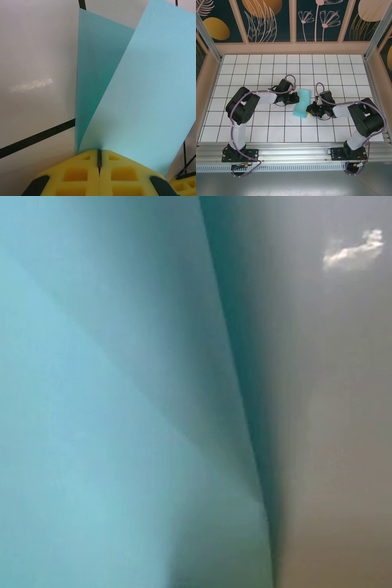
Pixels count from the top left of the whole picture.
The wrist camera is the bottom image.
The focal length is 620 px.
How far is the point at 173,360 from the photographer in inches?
3.01

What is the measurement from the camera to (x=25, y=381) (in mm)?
105

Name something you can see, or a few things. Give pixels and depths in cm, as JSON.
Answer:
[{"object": "twisted paper", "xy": [58, 411], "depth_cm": 10.0}]

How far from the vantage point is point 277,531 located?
74 millimetres

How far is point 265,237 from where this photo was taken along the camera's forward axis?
0.062 meters

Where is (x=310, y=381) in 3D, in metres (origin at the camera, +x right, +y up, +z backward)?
(0.012, 0.001, -0.064)

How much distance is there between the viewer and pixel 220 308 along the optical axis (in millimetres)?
70

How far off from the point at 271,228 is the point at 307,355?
0.013 meters

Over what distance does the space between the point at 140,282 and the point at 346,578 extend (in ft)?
0.137

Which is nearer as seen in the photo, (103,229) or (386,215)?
(386,215)

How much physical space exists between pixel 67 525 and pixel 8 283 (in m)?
0.044

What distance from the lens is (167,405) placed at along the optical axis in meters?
0.080

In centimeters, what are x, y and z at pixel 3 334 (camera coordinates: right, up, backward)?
(-3.4, 1.0, -10.6)

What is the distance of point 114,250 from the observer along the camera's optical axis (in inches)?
3.01

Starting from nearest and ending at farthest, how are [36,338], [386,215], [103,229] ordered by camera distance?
1. [386,215]
2. [103,229]
3. [36,338]

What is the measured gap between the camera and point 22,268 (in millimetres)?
95

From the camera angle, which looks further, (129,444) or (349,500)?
(129,444)
